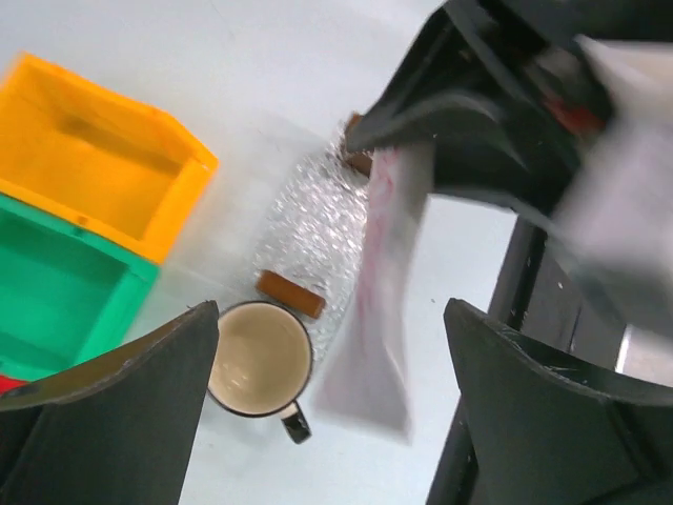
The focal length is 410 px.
Tell me the distance between the camera and pixel <359, 68>.
497 millimetres

Does the gap between the lens and pixel <624, 229> exceed 41 millimetres? Return a boolean.
true

Estimate the depth separation of pixel <224, 85> relative to pixel <238, 456>.
78 millimetres

Tell me the distance between the camera and pixel <268, 318>.
338 millimetres

At what distance from the camera does pixel <215, 438> appear?
390 millimetres

Pixel <66, 264> — depth?
402 millimetres

How far is it from pixel <268, 318> over to pixel <624, 229>?
285 millimetres

